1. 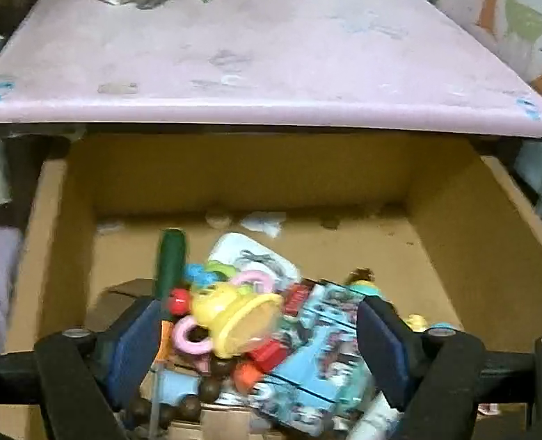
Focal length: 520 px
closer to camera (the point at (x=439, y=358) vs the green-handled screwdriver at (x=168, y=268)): The point at (x=439, y=358).
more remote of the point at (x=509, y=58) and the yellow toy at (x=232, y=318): The point at (x=509, y=58).
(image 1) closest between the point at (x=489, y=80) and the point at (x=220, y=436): The point at (x=220, y=436).
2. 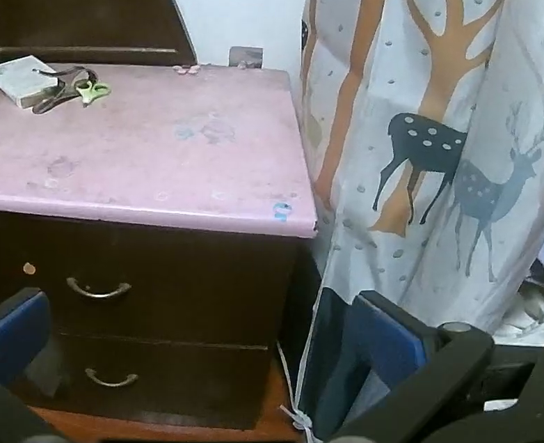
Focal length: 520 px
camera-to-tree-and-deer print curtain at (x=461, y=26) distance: 372mm.
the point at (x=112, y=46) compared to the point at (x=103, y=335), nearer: The point at (x=103, y=335).
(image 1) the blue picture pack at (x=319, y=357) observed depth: 355mm.
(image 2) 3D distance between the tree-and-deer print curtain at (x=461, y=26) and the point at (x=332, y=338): 392mm.
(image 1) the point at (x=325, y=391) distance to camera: 339mm.
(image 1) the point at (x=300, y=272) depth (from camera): 495mm.
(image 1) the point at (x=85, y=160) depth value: 445mm.
